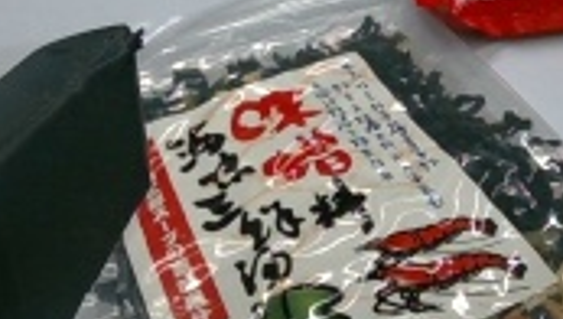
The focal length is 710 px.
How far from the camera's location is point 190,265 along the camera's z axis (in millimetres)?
209

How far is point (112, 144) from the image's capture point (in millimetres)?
95

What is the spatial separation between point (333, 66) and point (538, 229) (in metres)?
0.101

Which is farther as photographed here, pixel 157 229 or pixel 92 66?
pixel 157 229

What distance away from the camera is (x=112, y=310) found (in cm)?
20.7

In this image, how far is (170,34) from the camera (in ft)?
1.011

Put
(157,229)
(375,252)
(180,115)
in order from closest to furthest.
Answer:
(375,252) → (157,229) → (180,115)

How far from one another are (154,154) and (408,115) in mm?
86

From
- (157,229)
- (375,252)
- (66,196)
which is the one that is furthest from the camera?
(157,229)

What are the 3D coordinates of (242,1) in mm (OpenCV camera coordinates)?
(-17, -71, 317)

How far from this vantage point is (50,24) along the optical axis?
0.337 m

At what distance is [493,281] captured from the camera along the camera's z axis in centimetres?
18.6

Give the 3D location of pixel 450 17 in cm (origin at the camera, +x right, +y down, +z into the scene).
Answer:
(6.8, -5.7, 27.5)

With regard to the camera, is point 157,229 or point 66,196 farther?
point 157,229

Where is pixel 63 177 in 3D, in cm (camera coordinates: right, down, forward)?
(-2.4, 0.2, 8.5)

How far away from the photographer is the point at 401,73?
25.9 cm

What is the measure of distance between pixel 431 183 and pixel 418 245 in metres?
0.025

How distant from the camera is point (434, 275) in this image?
18.9cm

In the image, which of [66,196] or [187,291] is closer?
[66,196]

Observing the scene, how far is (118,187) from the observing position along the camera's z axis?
0.321 ft

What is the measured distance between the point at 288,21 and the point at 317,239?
122 millimetres

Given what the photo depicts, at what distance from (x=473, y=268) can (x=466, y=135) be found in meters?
0.056
